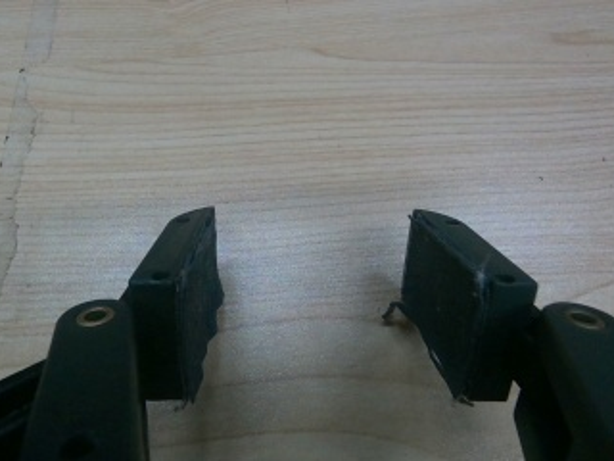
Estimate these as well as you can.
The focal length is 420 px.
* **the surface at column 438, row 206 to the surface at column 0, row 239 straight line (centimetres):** 12.9
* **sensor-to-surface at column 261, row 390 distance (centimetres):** 10.0
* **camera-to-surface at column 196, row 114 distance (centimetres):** 13.9
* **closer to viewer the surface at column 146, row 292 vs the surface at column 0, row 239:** surface at column 146, row 292
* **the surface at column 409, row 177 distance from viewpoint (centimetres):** 13.2
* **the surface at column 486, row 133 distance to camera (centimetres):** 14.3
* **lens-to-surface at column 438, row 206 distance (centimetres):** 12.8
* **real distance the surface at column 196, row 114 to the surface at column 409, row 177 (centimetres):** 7.3
